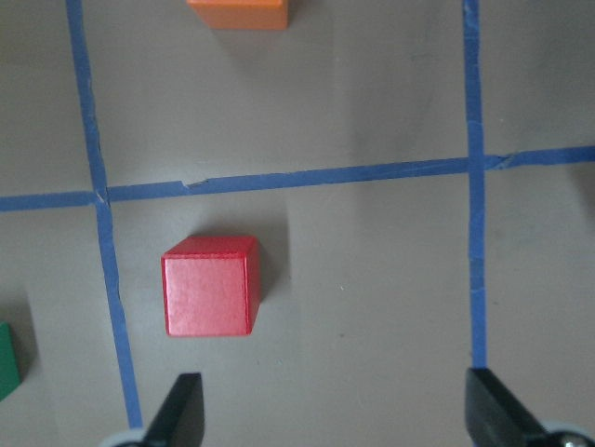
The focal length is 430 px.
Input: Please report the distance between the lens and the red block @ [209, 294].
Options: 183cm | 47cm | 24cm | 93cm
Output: 24cm
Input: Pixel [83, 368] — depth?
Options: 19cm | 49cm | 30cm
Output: 30cm
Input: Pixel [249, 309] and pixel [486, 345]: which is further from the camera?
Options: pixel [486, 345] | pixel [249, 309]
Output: pixel [486, 345]
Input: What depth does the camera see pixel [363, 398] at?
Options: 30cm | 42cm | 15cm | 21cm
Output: 30cm
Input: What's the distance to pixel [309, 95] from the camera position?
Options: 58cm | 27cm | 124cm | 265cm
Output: 27cm
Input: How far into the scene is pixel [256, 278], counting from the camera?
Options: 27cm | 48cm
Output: 27cm
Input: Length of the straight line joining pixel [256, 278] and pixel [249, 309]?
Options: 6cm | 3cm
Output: 3cm
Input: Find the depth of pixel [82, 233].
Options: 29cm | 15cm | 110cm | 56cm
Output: 29cm
